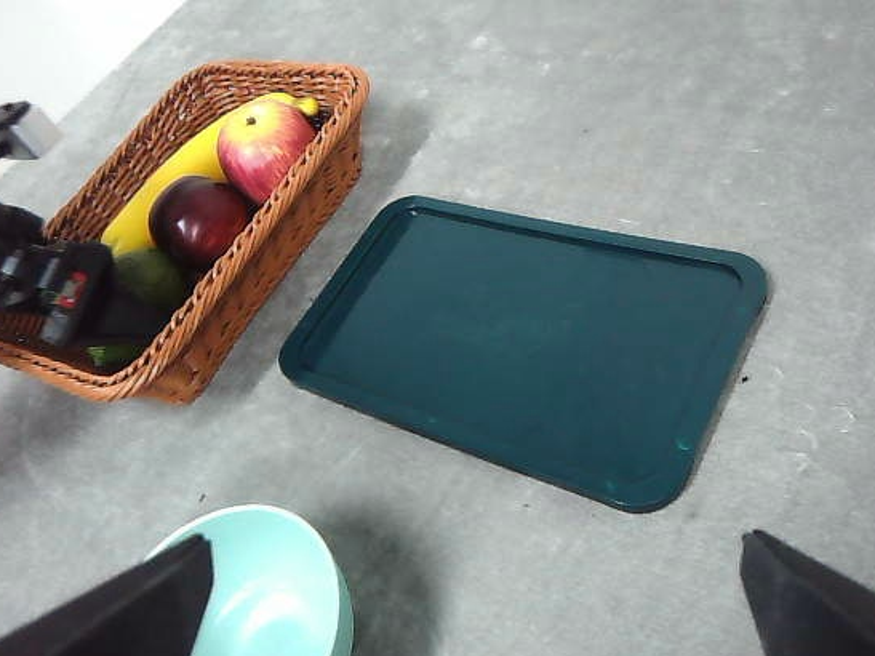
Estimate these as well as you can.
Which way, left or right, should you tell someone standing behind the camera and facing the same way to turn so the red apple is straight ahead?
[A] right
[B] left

B

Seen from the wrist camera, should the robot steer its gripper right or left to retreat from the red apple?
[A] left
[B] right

B

